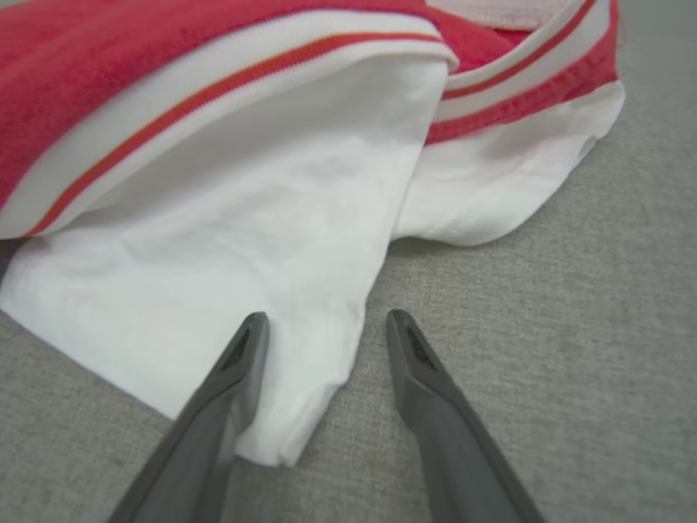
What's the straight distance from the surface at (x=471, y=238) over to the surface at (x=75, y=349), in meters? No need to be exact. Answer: Somewhere around 0.14 m.
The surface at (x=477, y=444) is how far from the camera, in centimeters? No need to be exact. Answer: Around 7 cm.
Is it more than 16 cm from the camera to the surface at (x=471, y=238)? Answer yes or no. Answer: No
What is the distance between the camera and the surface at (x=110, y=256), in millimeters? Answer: Estimated at 119 mm.
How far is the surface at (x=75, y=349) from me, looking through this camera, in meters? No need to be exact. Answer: It's roughly 0.11 m from the lens.
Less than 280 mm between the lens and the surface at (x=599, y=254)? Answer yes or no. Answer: Yes
